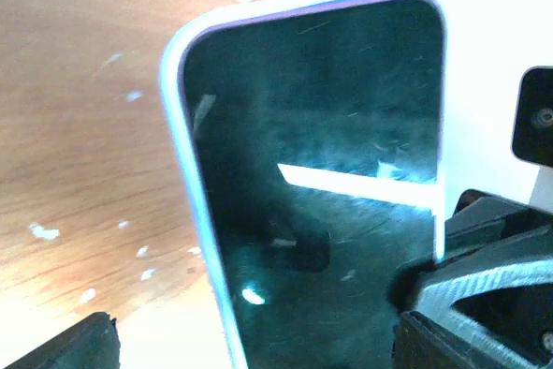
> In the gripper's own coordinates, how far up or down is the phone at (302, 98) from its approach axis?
56 mm up
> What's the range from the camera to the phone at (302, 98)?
approx. 90 mm
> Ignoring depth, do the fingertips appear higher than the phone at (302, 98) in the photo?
no
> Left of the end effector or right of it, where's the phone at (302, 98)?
right
